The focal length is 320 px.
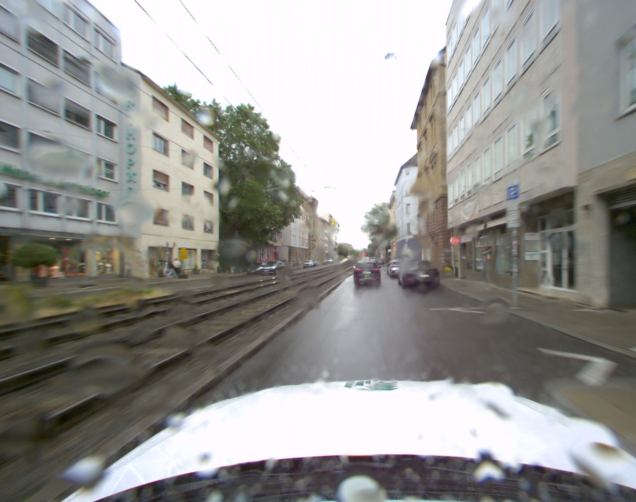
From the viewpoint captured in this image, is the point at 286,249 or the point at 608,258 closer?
the point at 608,258

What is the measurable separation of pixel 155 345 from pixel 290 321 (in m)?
2.73

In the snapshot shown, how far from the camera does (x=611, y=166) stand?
702 cm

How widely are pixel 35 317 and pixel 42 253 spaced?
14387 mm

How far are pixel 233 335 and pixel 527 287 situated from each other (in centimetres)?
1087

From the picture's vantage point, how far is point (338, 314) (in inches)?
349

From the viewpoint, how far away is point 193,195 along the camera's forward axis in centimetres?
3699

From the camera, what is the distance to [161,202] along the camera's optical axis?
104 feet

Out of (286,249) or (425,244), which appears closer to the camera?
(425,244)

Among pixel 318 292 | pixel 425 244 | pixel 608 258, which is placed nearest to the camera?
pixel 608 258

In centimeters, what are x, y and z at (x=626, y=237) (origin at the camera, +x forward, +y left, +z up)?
(784, -871, 38)

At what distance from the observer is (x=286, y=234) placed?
71672mm

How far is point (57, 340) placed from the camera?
6.92 m

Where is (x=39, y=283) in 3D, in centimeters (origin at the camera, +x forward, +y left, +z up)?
(2115, 1562, -190)

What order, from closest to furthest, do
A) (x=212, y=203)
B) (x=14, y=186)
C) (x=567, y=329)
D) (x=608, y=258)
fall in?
(x=567, y=329)
(x=608, y=258)
(x=14, y=186)
(x=212, y=203)

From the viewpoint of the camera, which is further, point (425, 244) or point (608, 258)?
point (425, 244)

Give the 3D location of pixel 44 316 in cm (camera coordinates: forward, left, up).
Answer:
(946, 687, -169)

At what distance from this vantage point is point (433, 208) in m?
28.4

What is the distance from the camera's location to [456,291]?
13420mm

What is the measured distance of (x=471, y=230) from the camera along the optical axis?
17.6 m

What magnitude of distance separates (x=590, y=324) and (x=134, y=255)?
100 ft

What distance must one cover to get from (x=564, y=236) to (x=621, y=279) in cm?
267

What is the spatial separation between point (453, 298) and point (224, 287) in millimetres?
12950
